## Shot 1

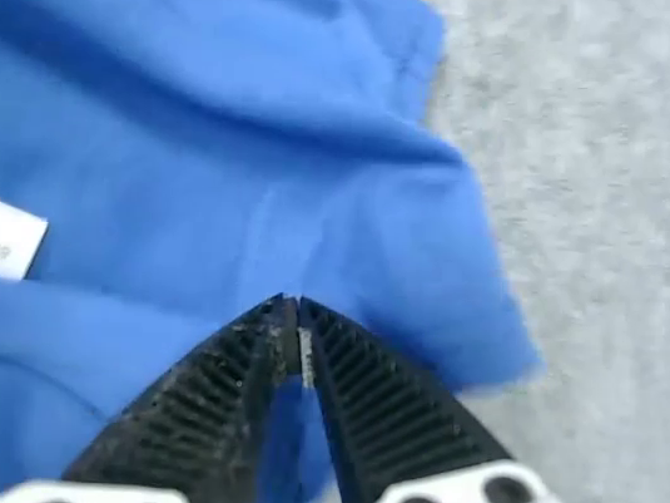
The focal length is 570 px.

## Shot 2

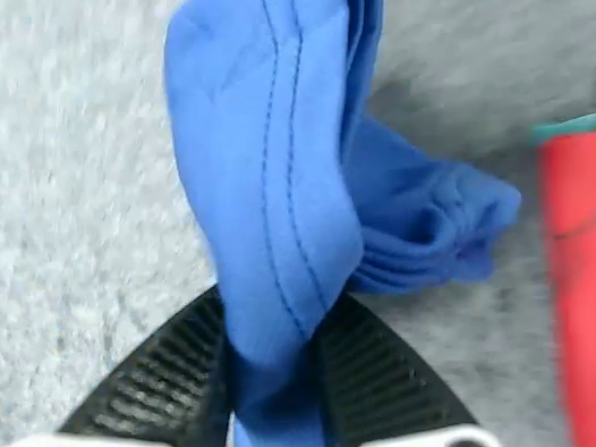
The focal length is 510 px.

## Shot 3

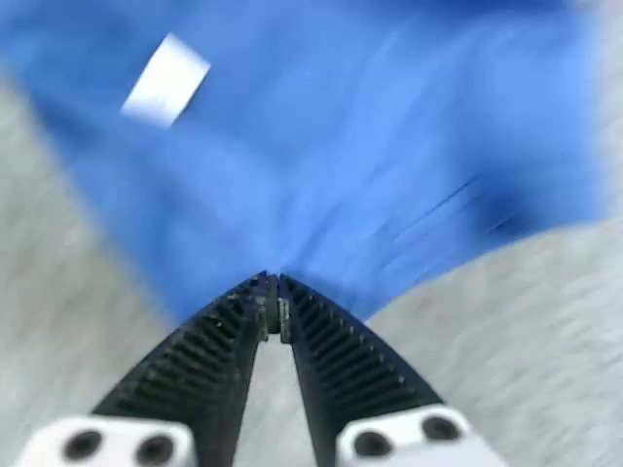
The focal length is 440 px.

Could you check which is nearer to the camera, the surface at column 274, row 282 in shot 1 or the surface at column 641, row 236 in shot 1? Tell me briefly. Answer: Closer: the surface at column 274, row 282 in shot 1
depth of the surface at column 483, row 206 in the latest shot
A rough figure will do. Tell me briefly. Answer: 0.16m.
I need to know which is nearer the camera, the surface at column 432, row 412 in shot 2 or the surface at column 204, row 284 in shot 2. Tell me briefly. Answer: It looks like the surface at column 432, row 412 in shot 2 is nearer.
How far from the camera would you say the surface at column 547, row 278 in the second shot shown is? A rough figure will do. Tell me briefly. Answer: 0.23m from the camera.
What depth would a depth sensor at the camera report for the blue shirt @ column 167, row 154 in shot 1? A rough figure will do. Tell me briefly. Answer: Looks like 0.15m.
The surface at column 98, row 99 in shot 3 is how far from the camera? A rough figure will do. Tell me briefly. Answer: Depth: 0.15m.
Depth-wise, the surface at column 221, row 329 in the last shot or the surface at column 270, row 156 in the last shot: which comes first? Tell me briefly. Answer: The nearer one is the surface at column 221, row 329 in the last shot.
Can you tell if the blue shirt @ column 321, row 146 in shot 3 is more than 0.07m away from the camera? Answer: yes
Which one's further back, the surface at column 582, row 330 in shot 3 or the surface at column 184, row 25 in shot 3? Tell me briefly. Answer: The surface at column 582, row 330 in shot 3.
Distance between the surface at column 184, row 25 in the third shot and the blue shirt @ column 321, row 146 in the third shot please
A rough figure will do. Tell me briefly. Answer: approx 0.06m
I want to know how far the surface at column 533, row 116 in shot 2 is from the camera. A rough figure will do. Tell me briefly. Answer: Somewhere near 0.23m.
